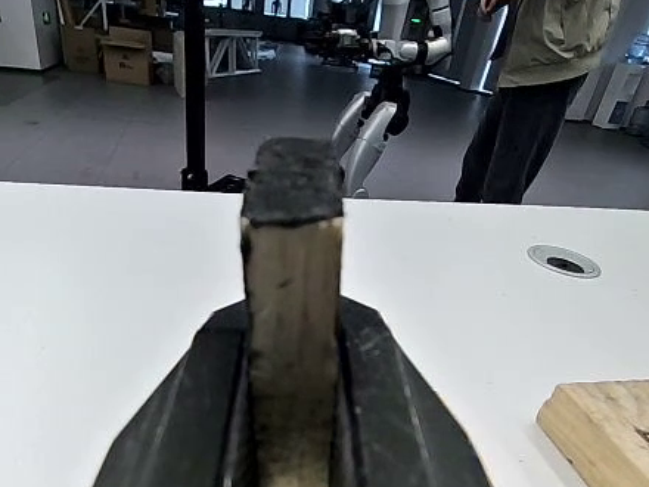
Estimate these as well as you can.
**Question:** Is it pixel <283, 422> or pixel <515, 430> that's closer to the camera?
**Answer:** pixel <283, 422>

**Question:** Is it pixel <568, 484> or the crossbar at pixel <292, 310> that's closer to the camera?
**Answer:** the crossbar at pixel <292, 310>

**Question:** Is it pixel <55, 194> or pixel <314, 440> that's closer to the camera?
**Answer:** pixel <314, 440>

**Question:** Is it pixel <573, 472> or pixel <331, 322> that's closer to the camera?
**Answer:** pixel <331, 322>

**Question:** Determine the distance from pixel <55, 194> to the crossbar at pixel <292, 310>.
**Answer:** 31.4 cm

